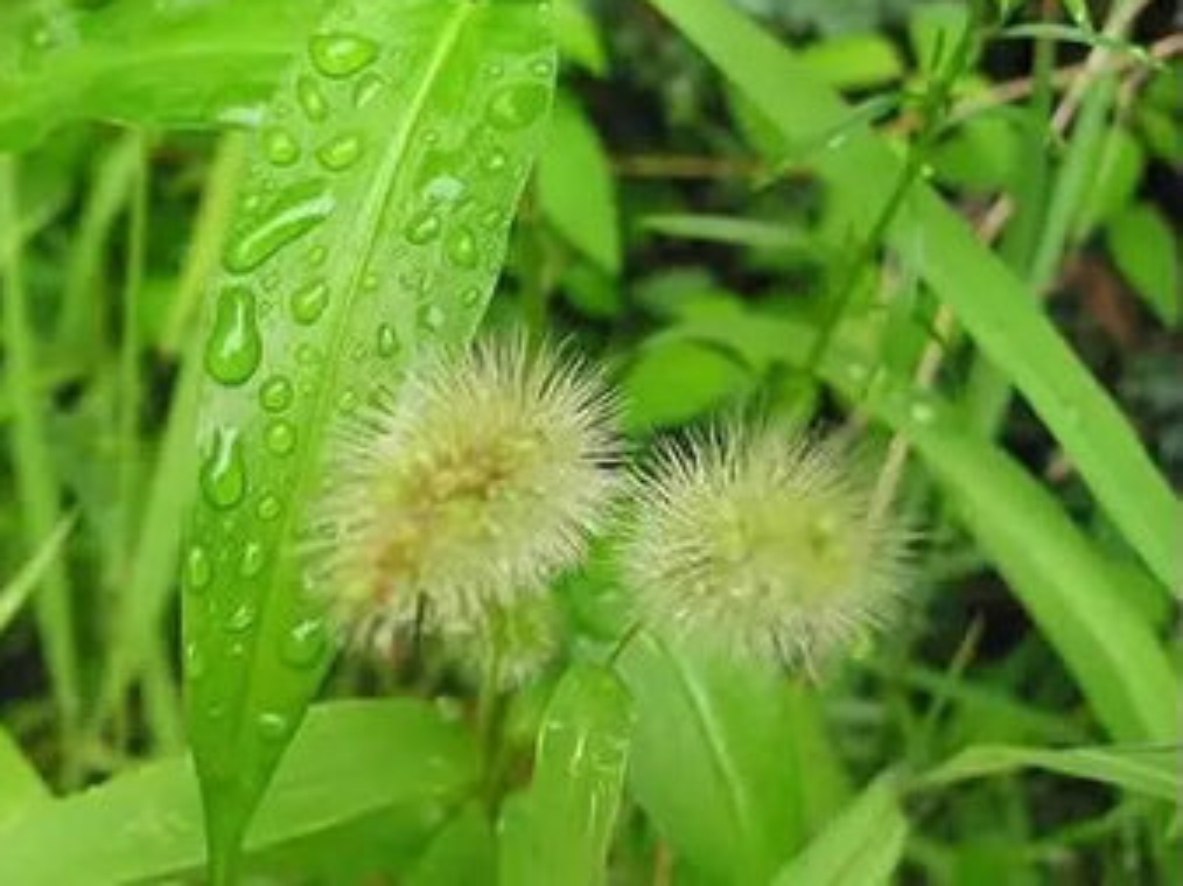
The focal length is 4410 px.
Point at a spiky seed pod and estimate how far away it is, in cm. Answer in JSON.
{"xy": [463, 492], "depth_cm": 33.3}
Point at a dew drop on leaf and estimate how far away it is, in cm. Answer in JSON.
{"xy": [232, 337], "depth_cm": 35.3}
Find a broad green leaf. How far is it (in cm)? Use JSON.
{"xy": [337, 320], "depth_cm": 35.2}
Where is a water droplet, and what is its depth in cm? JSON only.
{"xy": [281, 225], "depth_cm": 35.7}
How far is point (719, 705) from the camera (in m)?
0.393
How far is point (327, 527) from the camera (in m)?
0.342
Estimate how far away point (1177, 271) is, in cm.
51.3
